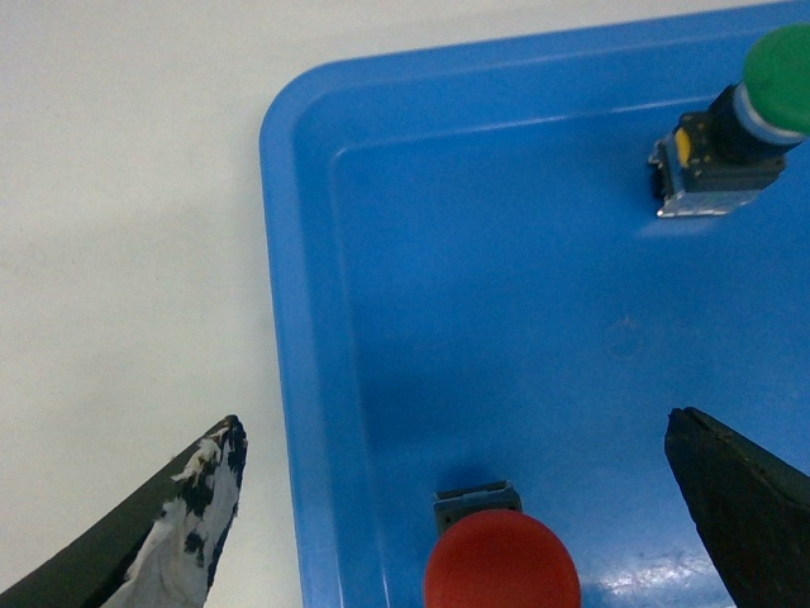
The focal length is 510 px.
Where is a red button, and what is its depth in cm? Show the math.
Position in the image: (501, 575)
Edges: (430, 558), (571, 558)
Size in the image = 571 − 430 = 141 px
Physical size ≈ 3.5 cm
Depth = focal length × physical size / size in the image = 510 × 3.5 / 141 = 12.7 cm
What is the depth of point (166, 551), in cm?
7.3
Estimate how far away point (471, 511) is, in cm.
17.0
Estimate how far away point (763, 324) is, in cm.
21.8
